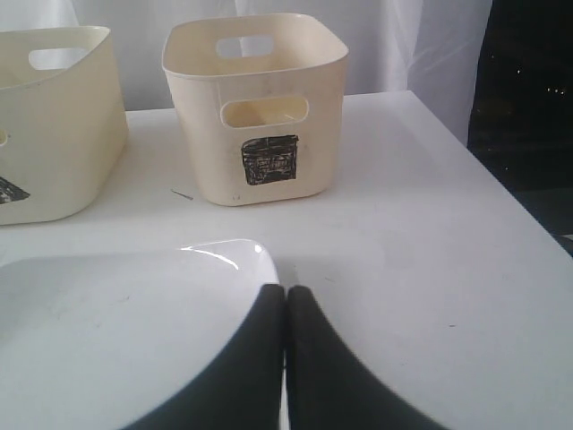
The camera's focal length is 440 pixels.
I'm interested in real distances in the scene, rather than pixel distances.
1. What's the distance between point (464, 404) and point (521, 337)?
3 in
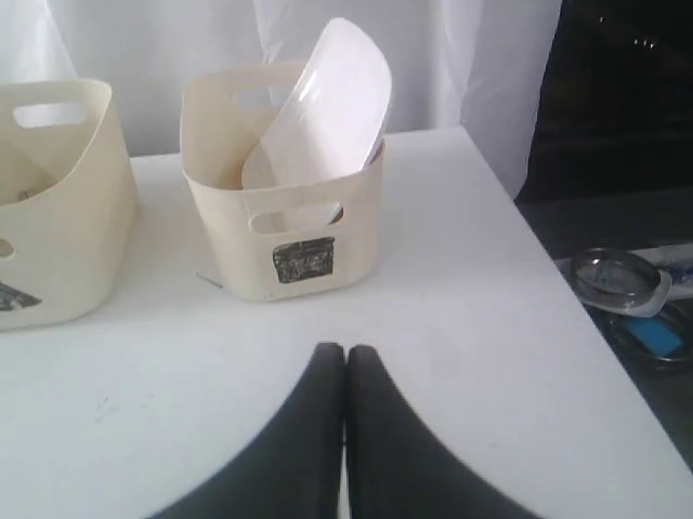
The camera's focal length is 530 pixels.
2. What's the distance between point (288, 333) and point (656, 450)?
12 in
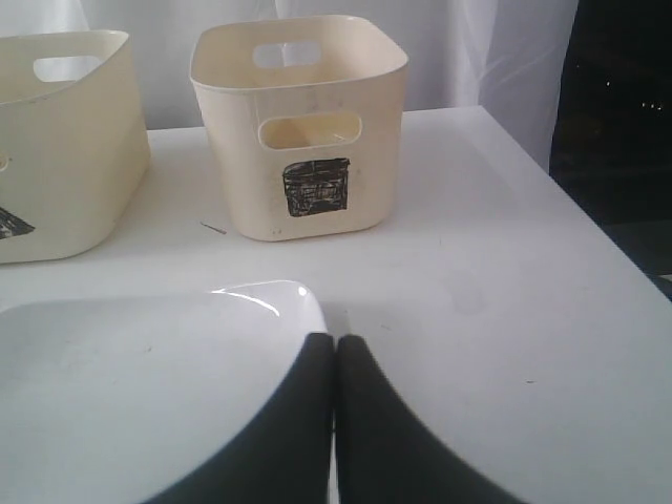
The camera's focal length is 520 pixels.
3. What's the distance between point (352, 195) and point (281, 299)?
4 in
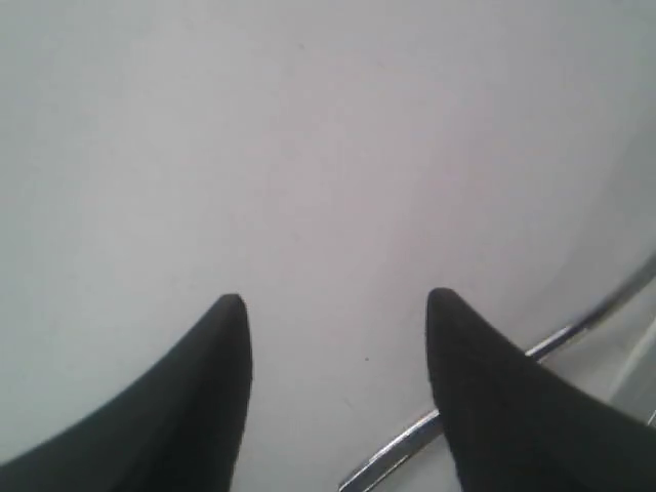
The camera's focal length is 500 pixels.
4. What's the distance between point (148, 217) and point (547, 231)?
6 in
